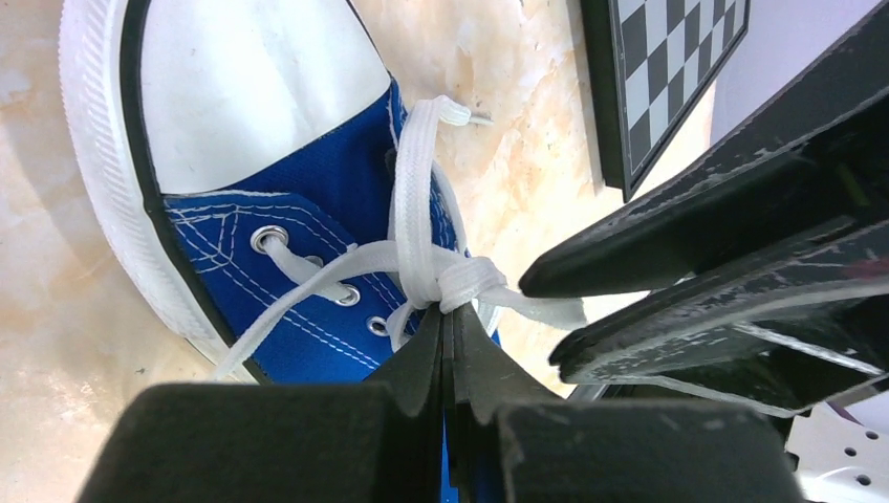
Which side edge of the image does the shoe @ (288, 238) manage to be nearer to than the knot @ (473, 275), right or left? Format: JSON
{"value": "left"}
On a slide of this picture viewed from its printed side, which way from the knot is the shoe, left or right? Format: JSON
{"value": "left"}
